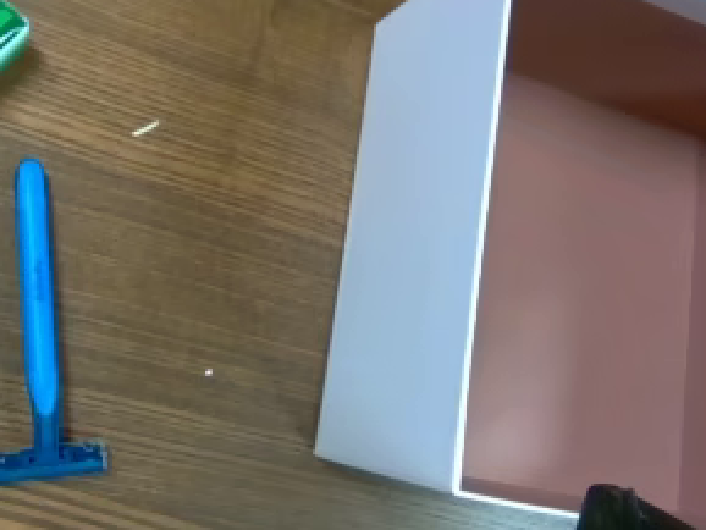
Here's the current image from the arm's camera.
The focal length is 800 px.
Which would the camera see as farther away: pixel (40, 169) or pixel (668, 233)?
Pixel (668, 233)
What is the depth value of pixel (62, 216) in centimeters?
28.2 cm
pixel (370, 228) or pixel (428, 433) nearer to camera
Pixel (428, 433)
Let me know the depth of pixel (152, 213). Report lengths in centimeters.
29.9 cm
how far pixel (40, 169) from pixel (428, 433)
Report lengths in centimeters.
16.0 cm
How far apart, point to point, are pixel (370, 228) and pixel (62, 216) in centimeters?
11.9 cm
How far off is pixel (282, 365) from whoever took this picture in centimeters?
31.8 cm
